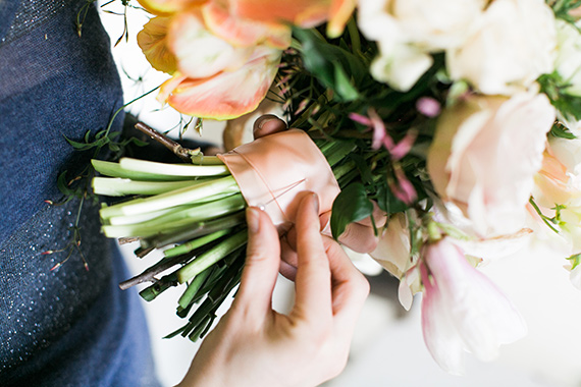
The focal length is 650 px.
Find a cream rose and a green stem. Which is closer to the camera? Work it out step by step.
Cream rose: pixel (490, 158), depth ≈ 32.8 cm
Green stem: pixel (177, 219), depth ≈ 41.1 cm
Comparison: 32.8 < 41.1
Answer: cream rose
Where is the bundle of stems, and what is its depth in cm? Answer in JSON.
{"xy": [186, 225], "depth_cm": 40.7}
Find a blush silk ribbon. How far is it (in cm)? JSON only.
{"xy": [281, 174], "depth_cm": 41.5}
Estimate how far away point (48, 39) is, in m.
0.47
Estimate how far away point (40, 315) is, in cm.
59.2
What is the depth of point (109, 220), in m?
0.41
